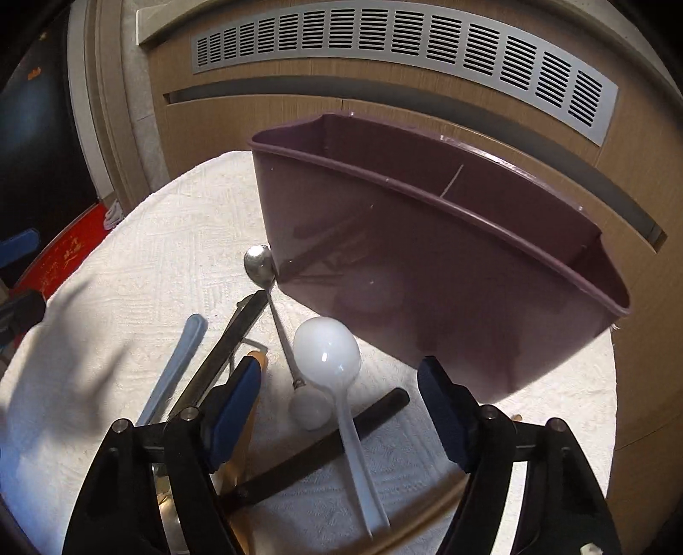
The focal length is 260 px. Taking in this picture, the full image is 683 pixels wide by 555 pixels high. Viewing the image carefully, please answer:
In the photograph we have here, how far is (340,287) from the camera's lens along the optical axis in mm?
138

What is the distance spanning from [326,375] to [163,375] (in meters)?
0.102

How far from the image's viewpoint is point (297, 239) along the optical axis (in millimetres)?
132

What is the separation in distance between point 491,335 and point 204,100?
518mm

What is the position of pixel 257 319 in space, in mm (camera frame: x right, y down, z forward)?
(-54, 20, 165)

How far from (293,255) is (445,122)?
0.220m

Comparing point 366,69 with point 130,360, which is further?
point 366,69

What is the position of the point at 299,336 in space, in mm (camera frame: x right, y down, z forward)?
(-21, 24, 135)

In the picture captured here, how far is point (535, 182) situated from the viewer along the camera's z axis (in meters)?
0.107

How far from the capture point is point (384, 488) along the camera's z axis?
0.342 ft

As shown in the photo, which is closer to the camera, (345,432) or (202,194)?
(345,432)

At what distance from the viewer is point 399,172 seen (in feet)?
0.484

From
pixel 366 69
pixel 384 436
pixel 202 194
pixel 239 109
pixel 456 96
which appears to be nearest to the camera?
pixel 384 436

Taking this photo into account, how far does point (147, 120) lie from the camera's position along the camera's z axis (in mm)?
389

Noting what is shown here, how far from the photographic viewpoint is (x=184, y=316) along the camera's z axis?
0.160 meters

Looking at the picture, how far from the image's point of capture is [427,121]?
0.745 feet

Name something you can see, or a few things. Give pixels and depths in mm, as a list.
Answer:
- purple caddy (448, 273): 93 mm
- white spoon (337, 371): 124 mm

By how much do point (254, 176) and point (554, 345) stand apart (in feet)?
1.067
